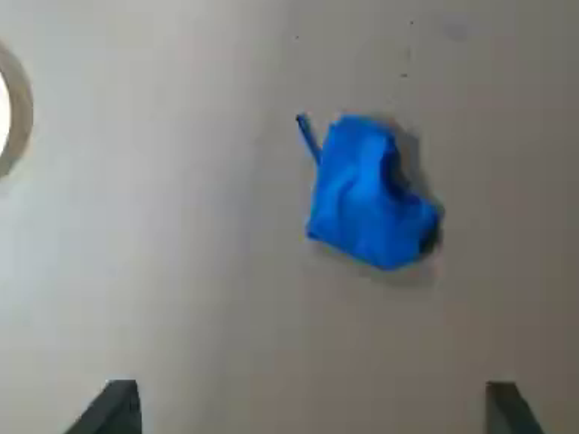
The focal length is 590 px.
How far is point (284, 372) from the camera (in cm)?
63.7
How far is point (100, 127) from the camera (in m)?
0.618
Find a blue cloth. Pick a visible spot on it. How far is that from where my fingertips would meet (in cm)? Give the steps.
Where the fingertips would meet: pixel (316, 387), depth ≈ 15.6 cm
Blue cloth: pixel (379, 222), depth ≈ 58.8 cm
Ahead = object depth - fingertip depth = 58.8 - 15.6 = 43.2 cm
Right of the fingertips ≈ 3.9 cm
Down from the fingertips ≈ -1.6 cm
Total distance = √(ahead² + right² + down²) = √(43.2² + 3.9² + (-1.6)²) = 43.4 cm
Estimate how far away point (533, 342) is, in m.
0.640
